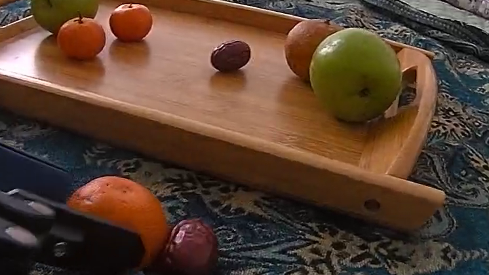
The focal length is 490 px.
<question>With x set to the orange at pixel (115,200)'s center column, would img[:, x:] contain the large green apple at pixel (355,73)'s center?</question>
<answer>Yes</answer>
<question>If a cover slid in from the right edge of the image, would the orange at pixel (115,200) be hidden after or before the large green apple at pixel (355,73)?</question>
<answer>After</answer>
